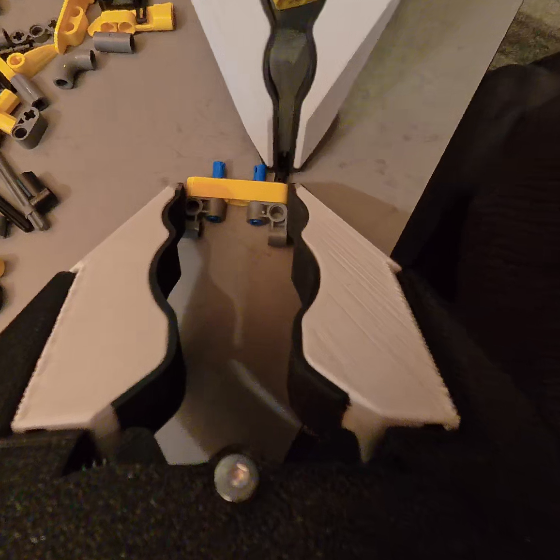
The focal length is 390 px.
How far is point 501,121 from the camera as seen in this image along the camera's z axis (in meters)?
0.258

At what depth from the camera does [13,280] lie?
0.137 metres

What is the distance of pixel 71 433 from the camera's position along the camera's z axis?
6.1cm

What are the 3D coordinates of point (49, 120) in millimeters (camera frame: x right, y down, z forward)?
(-98, -68, 147)

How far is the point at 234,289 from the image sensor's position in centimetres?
14.7

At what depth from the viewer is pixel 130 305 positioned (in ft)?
0.270

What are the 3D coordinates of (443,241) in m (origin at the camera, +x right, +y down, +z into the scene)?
(0.084, -0.024, 0.218)

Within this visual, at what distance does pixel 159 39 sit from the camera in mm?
157

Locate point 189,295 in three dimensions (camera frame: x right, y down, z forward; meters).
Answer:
(-0.035, 0.004, 0.144)

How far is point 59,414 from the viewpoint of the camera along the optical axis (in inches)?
2.49

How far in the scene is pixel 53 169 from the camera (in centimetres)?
14.4

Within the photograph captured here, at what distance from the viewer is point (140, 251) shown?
9.6 cm
